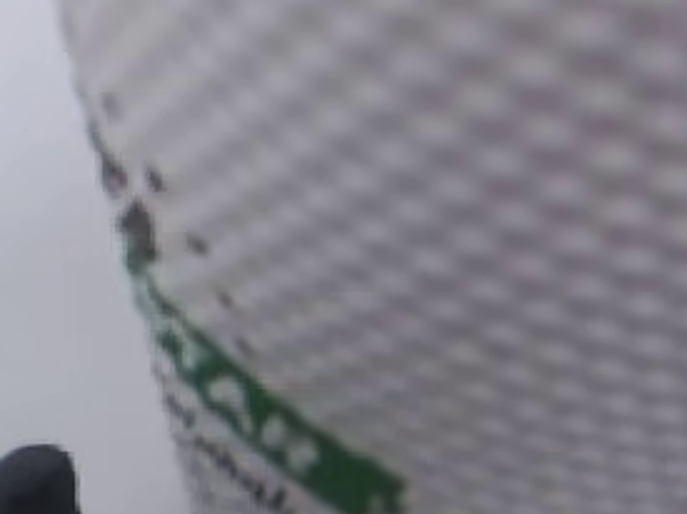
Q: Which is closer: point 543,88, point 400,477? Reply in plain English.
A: Point 543,88 is the nearer one.
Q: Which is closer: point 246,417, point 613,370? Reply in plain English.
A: Point 613,370 is the nearer one.
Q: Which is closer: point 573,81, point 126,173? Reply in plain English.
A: Point 573,81 is the nearer one.
